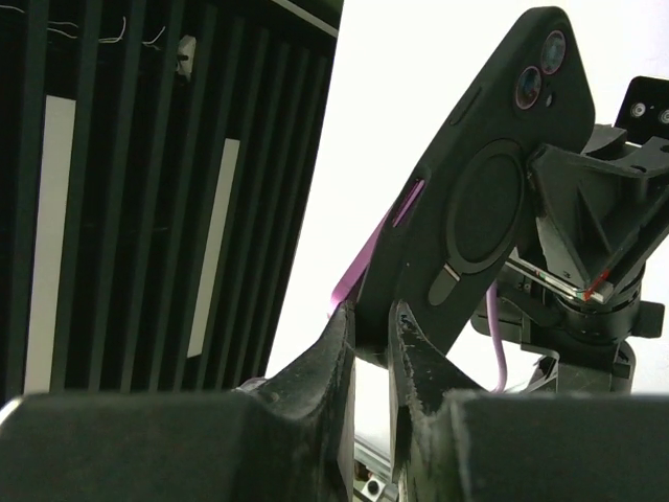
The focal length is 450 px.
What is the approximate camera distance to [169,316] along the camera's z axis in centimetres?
247.7

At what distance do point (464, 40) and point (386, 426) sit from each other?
0.74 m

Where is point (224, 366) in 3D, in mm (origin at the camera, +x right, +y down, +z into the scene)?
(-666, 706, 2821)

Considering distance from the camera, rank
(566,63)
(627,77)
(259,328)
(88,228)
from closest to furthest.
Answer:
(566,63)
(627,77)
(88,228)
(259,328)

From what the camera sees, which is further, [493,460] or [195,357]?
[195,357]

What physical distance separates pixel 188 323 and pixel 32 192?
110.0 centimetres

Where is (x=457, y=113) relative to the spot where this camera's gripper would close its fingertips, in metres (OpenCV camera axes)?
(0.032, -0.071, 0.014)

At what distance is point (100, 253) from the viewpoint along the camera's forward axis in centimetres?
188.2

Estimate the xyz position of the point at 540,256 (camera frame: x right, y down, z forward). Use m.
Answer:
(0.111, 0.003, 0.234)

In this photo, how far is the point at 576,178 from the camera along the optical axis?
199 millimetres

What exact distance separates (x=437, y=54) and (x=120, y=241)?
167.3cm

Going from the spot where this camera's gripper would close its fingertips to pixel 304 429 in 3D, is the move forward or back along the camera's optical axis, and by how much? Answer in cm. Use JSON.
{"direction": "back", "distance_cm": 10.3}

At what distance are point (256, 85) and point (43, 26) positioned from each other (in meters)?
1.02

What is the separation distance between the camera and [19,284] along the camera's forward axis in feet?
5.37

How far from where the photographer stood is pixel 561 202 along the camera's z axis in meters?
0.20

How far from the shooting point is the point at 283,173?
8.780 ft

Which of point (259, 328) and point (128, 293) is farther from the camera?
point (259, 328)

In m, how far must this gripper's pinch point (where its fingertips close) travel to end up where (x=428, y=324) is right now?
0.04

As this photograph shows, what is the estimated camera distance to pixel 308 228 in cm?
97.0

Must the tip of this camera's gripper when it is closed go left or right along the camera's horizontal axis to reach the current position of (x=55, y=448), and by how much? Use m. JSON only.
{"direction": "left", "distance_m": 0.033}

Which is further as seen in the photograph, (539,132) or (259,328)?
(259,328)

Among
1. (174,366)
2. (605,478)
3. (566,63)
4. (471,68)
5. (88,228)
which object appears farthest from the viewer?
(174,366)

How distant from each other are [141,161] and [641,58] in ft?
5.88

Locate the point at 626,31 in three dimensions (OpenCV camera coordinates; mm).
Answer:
(413, -311, 602)

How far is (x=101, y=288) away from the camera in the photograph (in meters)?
1.93

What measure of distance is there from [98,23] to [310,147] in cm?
130.7

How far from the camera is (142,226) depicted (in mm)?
1990
